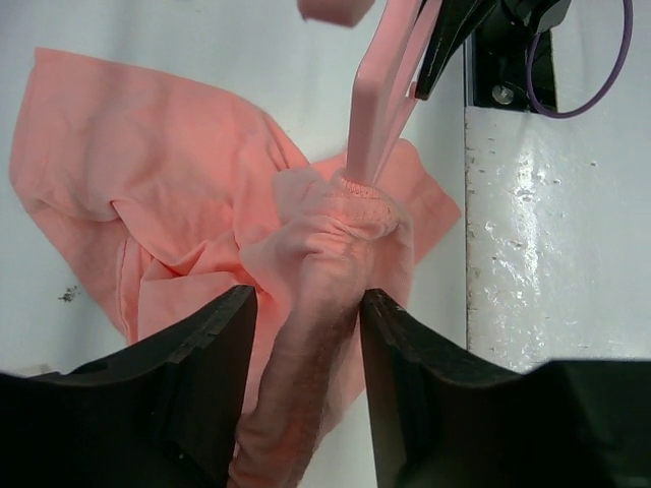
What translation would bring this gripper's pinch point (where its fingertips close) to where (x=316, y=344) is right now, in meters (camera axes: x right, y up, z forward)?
(0.004, -0.012, -0.028)

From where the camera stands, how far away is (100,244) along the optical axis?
1.417ft

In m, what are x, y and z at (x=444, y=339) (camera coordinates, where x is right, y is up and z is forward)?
(0.029, -0.021, 0.094)

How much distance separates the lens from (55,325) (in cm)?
41.3

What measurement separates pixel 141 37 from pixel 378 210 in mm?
501

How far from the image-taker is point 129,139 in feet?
1.506

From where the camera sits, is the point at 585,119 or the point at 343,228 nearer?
the point at 343,228

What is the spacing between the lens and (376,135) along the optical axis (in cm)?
10.7

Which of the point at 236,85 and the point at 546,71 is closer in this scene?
the point at 236,85

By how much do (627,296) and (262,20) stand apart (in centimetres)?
56.6

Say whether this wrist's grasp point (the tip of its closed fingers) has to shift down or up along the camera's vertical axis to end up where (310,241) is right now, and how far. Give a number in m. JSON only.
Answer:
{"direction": "up", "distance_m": 0.020}

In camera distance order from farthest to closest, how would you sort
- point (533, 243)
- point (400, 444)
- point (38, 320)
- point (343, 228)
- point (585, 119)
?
point (585, 119)
point (533, 243)
point (38, 320)
point (343, 228)
point (400, 444)

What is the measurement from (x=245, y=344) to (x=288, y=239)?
0.129 feet

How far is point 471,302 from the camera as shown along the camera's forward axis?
45.6 cm

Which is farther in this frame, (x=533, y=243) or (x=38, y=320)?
(x=533, y=243)

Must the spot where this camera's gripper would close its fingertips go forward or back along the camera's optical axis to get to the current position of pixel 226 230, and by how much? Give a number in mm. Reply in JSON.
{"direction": "forward", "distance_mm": 293}

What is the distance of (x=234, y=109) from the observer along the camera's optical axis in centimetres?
47.9

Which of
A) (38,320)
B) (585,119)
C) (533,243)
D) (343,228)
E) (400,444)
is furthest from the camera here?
(585,119)

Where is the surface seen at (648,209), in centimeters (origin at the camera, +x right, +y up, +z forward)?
(41.5, 5.1, 49.8)

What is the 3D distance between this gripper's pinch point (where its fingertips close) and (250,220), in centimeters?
30.6

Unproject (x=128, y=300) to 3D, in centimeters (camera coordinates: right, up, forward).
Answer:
(-20.8, -5.4, 42.5)

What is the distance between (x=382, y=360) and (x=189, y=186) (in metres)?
0.405

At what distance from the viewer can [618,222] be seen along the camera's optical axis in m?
0.491

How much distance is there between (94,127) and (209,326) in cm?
45.8

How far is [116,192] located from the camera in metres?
0.445

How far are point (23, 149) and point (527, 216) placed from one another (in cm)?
59.4

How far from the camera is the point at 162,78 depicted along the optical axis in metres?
0.478
